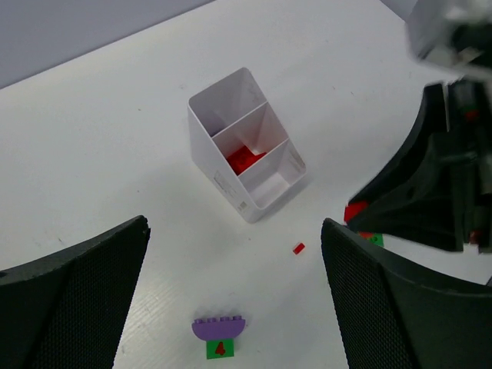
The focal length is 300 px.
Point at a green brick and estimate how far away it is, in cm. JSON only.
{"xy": [217, 349], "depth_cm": 34.2}
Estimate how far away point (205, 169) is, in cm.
43.4
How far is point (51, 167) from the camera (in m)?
0.42
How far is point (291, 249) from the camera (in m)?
0.43
